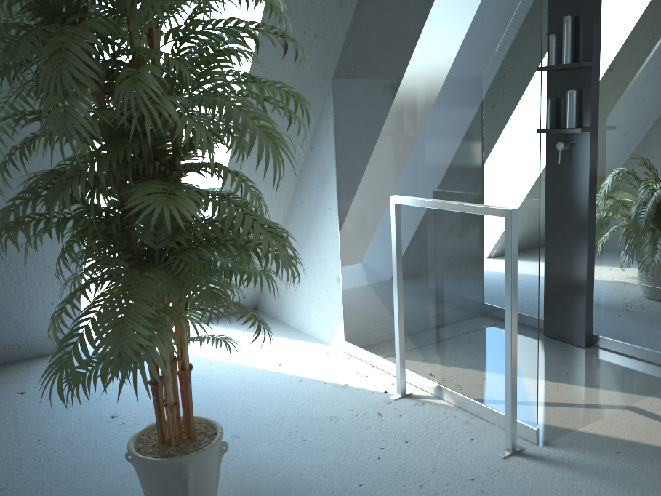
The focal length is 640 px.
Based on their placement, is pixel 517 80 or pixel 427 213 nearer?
pixel 517 80

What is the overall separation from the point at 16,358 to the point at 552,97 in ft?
10.0

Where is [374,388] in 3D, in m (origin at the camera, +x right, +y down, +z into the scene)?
(0.20, 0.62, 2.86)

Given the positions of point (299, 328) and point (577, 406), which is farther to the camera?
point (299, 328)

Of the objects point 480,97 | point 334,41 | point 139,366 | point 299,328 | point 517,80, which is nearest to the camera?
point 139,366

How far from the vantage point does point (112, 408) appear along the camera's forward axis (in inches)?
110

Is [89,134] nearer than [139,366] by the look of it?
No

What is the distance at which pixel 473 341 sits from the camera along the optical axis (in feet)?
8.23

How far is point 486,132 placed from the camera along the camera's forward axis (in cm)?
229

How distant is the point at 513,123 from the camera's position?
2187 mm

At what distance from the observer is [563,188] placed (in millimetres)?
3176

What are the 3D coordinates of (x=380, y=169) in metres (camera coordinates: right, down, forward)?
(0.22, -0.34, 2.84)

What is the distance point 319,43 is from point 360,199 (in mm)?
725

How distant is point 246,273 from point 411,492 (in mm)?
926

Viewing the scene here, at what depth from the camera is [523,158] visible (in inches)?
85.5

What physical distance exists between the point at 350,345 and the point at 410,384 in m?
0.46

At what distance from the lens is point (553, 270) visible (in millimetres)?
3302

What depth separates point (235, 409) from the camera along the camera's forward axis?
271 centimetres

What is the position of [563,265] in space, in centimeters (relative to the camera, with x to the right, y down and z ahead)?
(117, 9, 325)

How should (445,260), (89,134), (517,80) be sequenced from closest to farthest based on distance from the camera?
(89,134) → (517,80) → (445,260)

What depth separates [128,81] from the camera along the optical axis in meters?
1.39

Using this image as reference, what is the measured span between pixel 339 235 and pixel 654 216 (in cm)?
143

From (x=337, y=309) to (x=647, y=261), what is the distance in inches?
57.9
